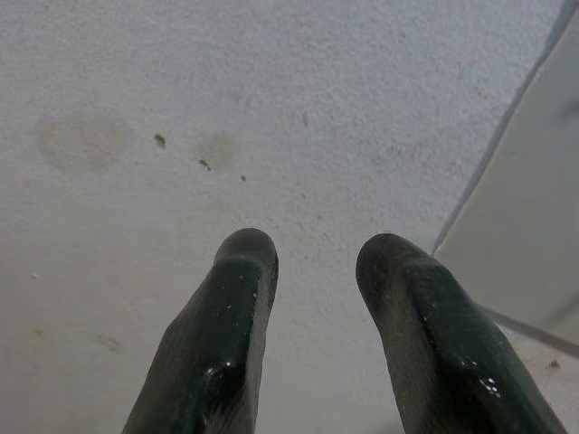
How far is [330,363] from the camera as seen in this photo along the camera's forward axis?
26.5cm

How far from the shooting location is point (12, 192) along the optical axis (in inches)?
11.29

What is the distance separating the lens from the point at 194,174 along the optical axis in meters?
0.241

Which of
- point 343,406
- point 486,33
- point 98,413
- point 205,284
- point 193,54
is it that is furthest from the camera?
point 98,413

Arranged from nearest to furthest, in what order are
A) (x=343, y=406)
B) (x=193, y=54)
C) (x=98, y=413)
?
(x=193, y=54) < (x=343, y=406) < (x=98, y=413)

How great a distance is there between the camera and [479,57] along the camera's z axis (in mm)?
180

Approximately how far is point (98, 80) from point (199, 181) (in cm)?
9.2

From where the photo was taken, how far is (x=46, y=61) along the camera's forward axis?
0.241m

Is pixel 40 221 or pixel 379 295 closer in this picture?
pixel 379 295

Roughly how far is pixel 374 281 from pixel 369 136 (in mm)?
131

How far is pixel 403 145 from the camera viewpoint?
0.665 ft

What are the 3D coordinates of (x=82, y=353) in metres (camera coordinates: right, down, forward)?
(-0.191, 0.123, 0.331)

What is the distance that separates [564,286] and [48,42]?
13.63 inches

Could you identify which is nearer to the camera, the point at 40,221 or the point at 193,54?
the point at 193,54

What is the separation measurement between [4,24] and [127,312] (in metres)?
0.218

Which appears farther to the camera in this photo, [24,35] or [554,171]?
[24,35]

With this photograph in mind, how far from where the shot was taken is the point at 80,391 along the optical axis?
0.351 metres

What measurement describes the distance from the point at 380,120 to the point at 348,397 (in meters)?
0.199

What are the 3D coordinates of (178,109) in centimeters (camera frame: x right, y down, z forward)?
(-7.2, -6.8, 22.9)

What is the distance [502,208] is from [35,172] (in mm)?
318

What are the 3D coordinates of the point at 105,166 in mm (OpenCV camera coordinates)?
(-133, -36, 257)

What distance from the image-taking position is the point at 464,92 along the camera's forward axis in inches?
7.35

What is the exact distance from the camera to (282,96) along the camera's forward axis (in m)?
0.210
